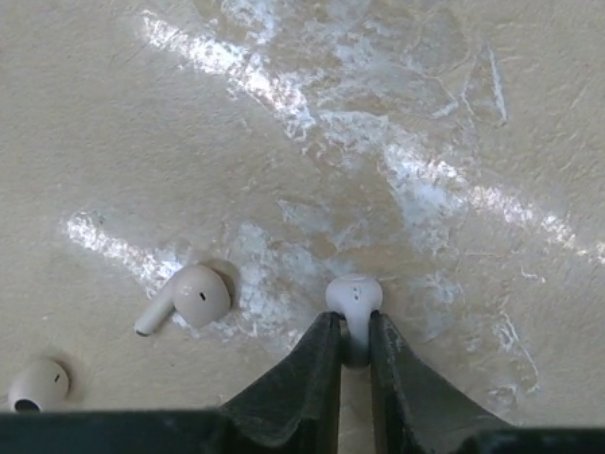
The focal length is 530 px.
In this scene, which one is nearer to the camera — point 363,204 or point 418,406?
point 418,406

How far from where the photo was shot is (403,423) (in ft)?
0.23

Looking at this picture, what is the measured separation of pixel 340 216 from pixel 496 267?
48 millimetres

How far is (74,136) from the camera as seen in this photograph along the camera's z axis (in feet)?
0.56

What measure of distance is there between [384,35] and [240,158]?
5.5cm

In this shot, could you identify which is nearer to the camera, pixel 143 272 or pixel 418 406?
pixel 418 406

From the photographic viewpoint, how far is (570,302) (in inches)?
5.74

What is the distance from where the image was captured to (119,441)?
0.03m

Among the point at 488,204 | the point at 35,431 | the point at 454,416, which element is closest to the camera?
the point at 35,431

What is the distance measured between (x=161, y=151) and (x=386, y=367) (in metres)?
0.10

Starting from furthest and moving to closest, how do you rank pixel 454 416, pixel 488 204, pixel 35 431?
pixel 488 204 → pixel 454 416 → pixel 35 431

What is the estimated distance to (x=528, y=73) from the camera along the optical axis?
0.482ft

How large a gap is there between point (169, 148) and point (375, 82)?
0.210 ft

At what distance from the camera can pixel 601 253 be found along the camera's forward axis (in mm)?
144

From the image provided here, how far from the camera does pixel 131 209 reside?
167 mm

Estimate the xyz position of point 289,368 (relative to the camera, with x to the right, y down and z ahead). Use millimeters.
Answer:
(-3, 27, 100)

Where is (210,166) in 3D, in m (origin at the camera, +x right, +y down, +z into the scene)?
(-0.027, -0.018, 0.163)

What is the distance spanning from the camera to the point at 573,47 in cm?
14.5

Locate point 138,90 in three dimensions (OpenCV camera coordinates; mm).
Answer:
(-48, -40, 166)

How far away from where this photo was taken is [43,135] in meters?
0.17

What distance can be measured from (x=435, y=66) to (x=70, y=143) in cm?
11.1

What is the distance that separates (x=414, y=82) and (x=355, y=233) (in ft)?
0.15

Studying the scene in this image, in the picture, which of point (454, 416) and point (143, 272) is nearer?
point (454, 416)
